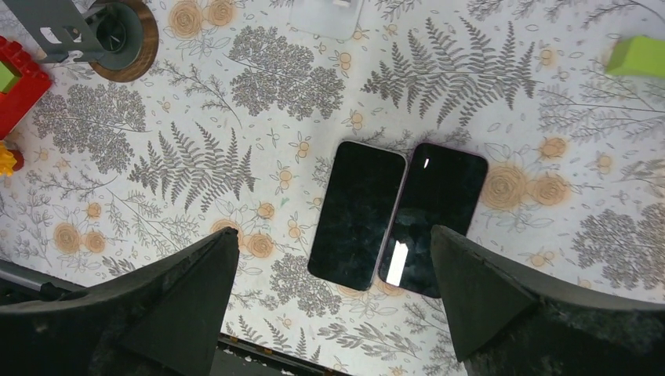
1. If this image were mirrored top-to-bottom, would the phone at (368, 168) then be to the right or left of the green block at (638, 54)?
Left.
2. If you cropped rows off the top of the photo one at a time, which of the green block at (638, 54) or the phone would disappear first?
The green block.
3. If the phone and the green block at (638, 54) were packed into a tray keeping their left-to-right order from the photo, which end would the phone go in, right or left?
Left.
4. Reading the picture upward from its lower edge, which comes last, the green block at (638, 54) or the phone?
The green block.
